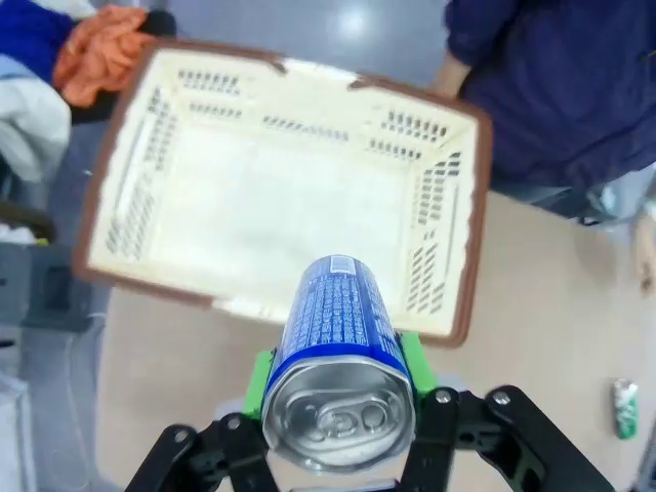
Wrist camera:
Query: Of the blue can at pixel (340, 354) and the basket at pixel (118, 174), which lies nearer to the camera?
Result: blue can
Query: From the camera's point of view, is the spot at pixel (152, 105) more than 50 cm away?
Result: nope
